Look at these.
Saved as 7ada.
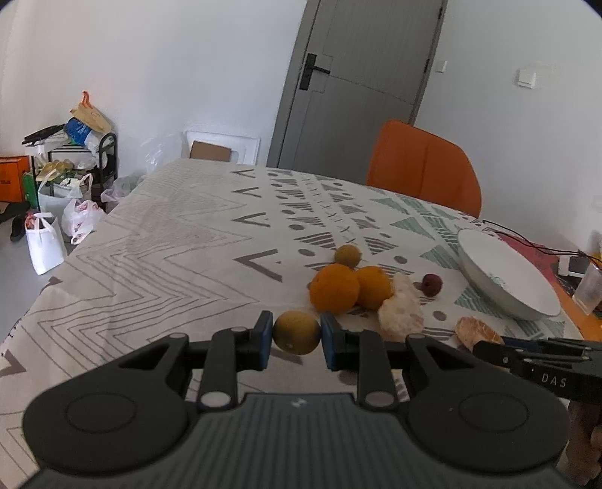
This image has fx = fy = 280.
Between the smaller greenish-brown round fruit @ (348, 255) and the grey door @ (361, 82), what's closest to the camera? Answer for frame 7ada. the smaller greenish-brown round fruit
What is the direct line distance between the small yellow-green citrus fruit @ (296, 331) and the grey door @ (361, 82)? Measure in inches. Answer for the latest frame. ~68.7 inches
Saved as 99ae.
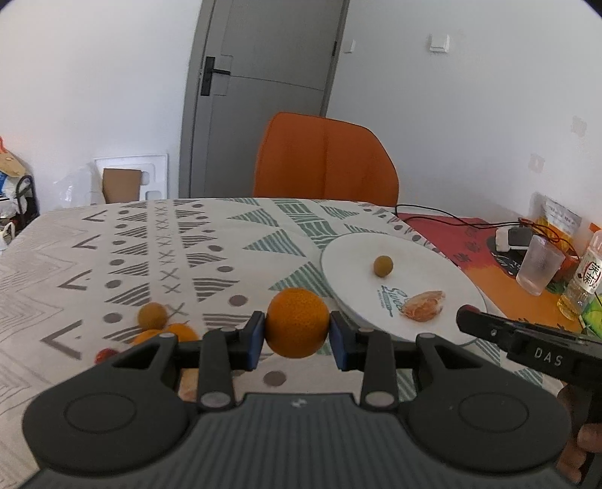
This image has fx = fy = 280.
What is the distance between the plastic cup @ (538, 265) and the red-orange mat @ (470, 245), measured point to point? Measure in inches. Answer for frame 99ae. ~7.0 inches
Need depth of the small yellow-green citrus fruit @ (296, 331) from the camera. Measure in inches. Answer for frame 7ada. ~5.1 inches
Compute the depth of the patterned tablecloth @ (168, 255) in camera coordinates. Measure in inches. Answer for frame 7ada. ~9.1 inches
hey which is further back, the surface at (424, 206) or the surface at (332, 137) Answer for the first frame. the surface at (332, 137)
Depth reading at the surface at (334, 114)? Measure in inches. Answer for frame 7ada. ~61.2 inches
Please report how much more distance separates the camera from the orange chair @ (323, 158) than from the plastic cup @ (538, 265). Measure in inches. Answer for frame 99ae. ~16.3 inches
